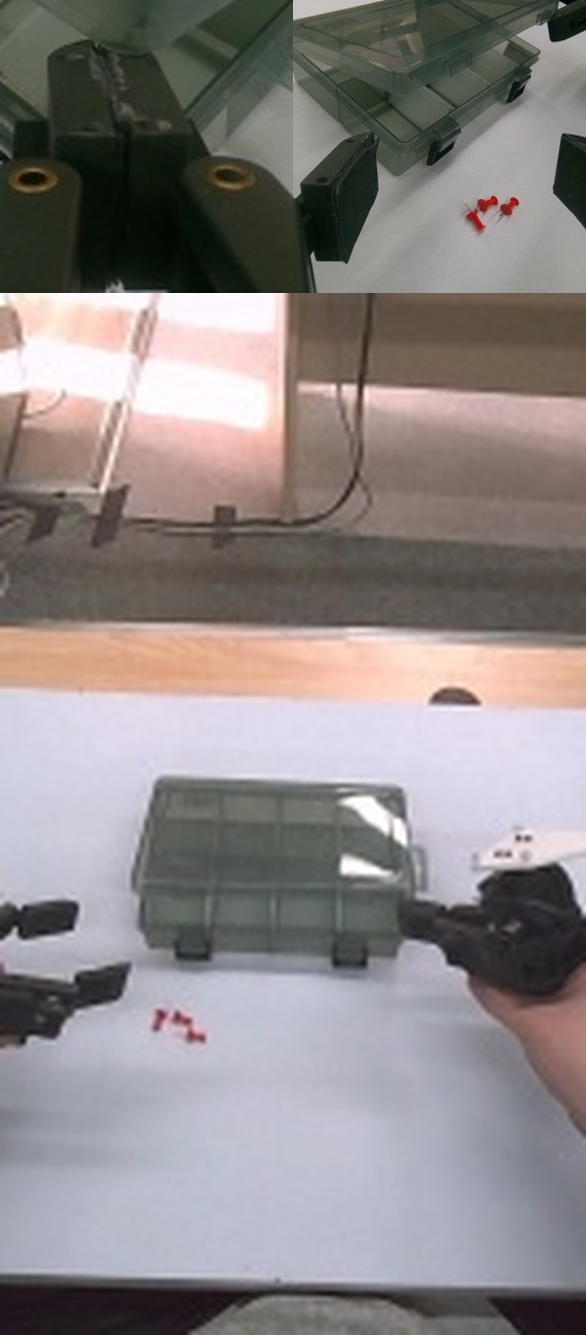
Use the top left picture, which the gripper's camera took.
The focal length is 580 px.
Input: The spot at (88, 136) further away than the spot at (283, 25)?
Output: no
Input: Tell me the distance from the camera to the spot at (93, 117). Roughly is fine. Don't use digits.
Output: eighty-three millimetres
Input: Which is nearer in depth, the spot at (254, 88) or the spot at (273, 228)?
Output: the spot at (273, 228)
Input: How far away from the viewer does the spot at (51, 167) sit? Roughly is fine. Don't use digits.
Output: seventy-seven millimetres
Input: How far does the spot at (170, 125) lie from the point of view of this shot? Roughly is fine. Don't use digits.
Output: eighty-two millimetres
